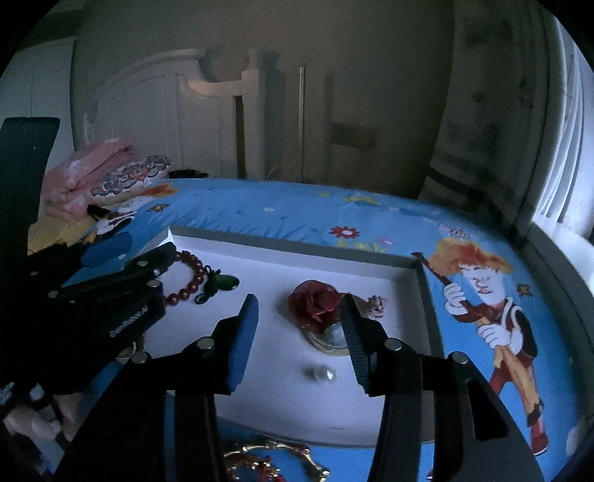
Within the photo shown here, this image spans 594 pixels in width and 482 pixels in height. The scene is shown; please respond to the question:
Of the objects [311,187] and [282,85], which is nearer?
[311,187]

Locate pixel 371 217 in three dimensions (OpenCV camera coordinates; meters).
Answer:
(0.115, -0.044, 0.352)

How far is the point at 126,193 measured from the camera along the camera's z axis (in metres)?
0.621

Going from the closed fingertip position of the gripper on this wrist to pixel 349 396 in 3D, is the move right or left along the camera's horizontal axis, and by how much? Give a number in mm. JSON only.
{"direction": "right", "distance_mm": 34}

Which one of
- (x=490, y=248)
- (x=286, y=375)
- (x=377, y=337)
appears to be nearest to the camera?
(x=377, y=337)

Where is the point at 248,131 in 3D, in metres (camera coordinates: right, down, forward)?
(-0.205, -0.460, 0.830)

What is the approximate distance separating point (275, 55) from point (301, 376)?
0.994 m

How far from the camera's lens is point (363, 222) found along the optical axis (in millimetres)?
339

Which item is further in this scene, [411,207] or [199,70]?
[199,70]

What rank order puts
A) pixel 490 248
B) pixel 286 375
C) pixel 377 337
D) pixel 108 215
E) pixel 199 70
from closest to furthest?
pixel 377 337
pixel 286 375
pixel 490 248
pixel 108 215
pixel 199 70

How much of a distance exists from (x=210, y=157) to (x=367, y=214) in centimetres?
86.0

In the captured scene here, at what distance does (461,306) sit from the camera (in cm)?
19.7

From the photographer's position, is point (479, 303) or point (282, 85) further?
point (282, 85)

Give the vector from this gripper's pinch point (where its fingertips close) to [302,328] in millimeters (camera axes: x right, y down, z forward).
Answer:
(2, 31, 47)

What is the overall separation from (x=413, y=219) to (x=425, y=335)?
0.249 metres

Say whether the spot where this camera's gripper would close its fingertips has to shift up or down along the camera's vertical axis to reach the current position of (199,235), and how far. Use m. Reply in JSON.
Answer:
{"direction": "up", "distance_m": 0.048}

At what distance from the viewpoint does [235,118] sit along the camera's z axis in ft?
2.719

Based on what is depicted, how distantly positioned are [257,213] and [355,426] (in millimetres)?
316

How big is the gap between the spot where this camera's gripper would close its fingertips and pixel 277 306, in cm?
7.7

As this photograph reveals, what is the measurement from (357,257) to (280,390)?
0.144m

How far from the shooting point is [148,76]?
0.733 m

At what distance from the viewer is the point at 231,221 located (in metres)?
0.334

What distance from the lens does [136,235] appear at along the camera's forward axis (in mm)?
298

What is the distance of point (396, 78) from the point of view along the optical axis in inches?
24.37

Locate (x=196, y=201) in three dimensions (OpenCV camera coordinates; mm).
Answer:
(-187, -81, 386)

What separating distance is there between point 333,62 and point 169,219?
78.8 centimetres

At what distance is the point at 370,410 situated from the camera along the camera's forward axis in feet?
0.400
